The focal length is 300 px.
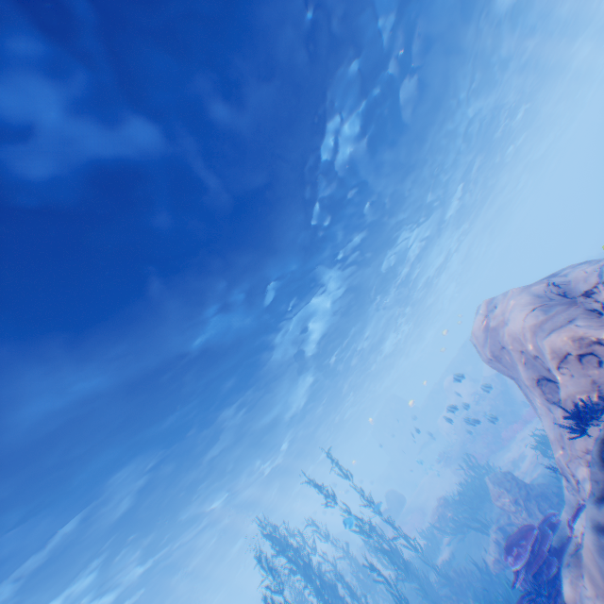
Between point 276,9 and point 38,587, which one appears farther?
point 38,587

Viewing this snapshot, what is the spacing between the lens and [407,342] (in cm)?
4475

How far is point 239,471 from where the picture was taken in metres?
21.7

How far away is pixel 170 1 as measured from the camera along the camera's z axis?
5.84m

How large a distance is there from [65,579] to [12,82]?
60.9 feet

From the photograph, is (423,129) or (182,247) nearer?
(182,247)

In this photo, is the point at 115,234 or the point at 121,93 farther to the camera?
the point at 115,234

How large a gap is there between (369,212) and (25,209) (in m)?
13.8

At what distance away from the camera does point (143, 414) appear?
37.2 feet

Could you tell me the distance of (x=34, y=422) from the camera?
8297 mm

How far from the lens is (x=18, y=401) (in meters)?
7.69

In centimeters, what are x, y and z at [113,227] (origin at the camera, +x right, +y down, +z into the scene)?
(-449, -177, 721)

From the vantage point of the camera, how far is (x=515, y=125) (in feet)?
90.4

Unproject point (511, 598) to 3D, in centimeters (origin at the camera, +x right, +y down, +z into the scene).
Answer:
(646, 914, 930)

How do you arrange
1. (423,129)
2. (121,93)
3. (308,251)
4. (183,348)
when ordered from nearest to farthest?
(121,93) → (183,348) → (308,251) → (423,129)

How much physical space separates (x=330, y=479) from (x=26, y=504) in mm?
64204

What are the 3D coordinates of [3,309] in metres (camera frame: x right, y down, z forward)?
(-6.37, 0.15, 6.44)

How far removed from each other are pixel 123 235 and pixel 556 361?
9.82 metres

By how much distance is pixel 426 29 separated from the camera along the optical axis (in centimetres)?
1170

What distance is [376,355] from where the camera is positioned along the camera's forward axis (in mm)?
34344

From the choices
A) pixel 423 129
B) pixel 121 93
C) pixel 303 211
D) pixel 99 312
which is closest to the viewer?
pixel 121 93

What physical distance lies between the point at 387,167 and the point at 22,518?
774 inches

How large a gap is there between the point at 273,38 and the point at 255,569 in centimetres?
6876
